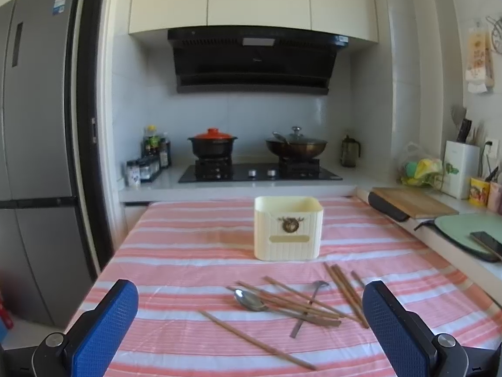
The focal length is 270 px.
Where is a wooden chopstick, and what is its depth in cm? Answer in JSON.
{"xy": [249, 339], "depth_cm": 39.5}
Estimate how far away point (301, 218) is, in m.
0.604
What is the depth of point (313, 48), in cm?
122.8
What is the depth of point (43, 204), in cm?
95.6
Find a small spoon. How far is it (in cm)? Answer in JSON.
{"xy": [247, 299], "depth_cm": 47.7}
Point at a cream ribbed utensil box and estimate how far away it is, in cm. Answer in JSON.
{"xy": [286, 222], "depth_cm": 60.9}
